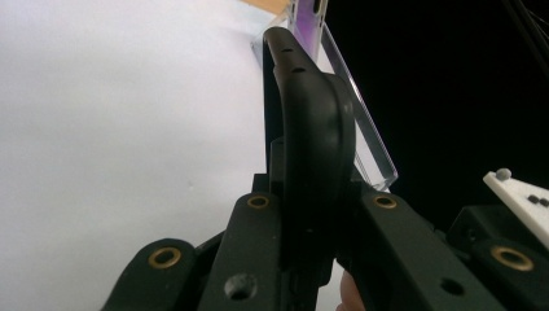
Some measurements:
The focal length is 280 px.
Check the photo: how much farther is the surface at (x=97, y=220) than the black phone case at pixel (x=311, y=144)? Give it in inches.
4.4
Estimate the camera's range to the surface at (x=214, y=130). Give it in inches.
11.1
The surface at (x=108, y=204) and the surface at (x=152, y=105): which is further from the camera?
surface at (x=152, y=105)
What depth does the camera see the surface at (x=228, y=200) at? Give it in inches.
10.3
I'm wondering how far the black phone case at pixel (x=311, y=144) is from the surface at (x=232, y=43). Give it in inches.
13.0
Quick sanity check: the surface at (x=123, y=160) more than 6.3 inches out from the camera?
yep
Estimate depth: the surface at (x=232, y=43). Give it in inches.
14.2
